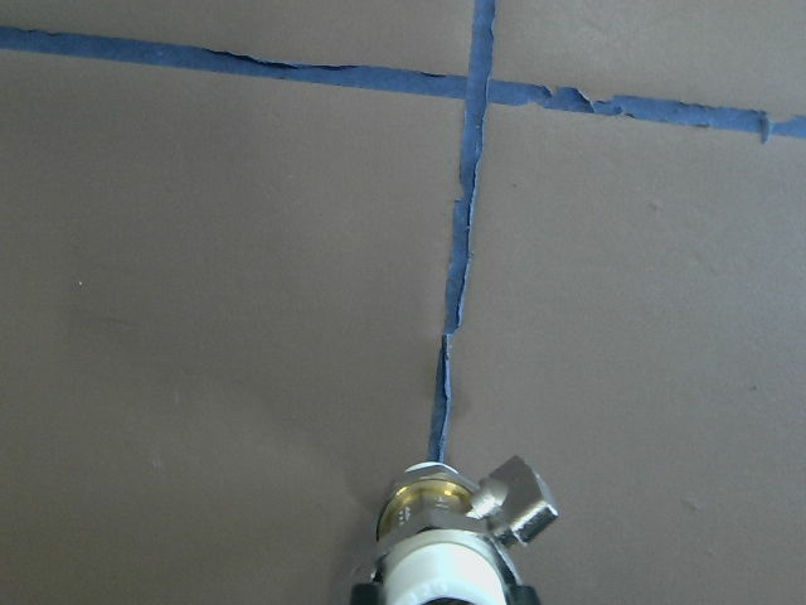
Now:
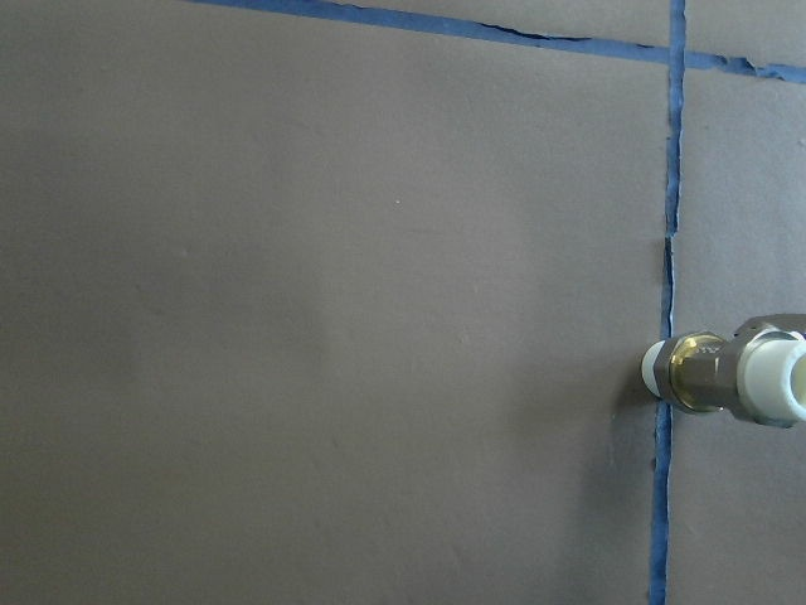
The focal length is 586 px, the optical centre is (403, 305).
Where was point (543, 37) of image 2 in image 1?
[290, 66]
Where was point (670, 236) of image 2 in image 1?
[448, 334]
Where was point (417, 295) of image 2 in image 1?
[102, 402]
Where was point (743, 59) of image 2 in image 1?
[574, 90]
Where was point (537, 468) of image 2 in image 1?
out of view
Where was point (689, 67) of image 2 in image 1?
[494, 102]
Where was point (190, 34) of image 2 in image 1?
out of view
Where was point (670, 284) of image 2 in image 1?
[444, 398]
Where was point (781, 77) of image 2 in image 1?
[630, 114]
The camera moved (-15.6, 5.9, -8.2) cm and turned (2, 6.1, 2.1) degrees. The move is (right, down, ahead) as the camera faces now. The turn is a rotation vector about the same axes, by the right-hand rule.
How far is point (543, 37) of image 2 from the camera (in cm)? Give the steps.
Same point in image 1: (290, 66)
Lens distortion: small
Without the rotation = (290, 66) rotated by (-2, -6.1, -2.1) degrees = (217, 89)
Disparity in x = 217 − 543 = -326 px
Pixels from centre = 217 − 403 = -186 px
Depth = (focal length × move right − pixels from centre × move ahead) ÷ disparity = (586 × (-15.6) − (-186) × (-8.2)) ÷ (-326) = (-9141.6 − 1525.2) ÷ (-326) = -10666.8 ÷ (-326) = 32.7 cm
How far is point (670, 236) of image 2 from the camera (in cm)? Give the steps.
Same point in image 1: (448, 334)
Lens distortion: small
Without the rotation = (448, 334) rotated by (-2, -6.1, -2.1) degrees = (387, 354)
Disparity in x = 387 − 670 = -283 px
Pixels from centre = 387 − 403 = -16 px
Depth = (focal length × move right − pixels from centre × move ahead) ÷ disparity = (586 × (-15.6) − (-16) × (-8.2)) ÷ (-283) = (-9141.6 − 131.2) ÷ (-283) = -9272.8 ÷ (-283) = 32.8 cm
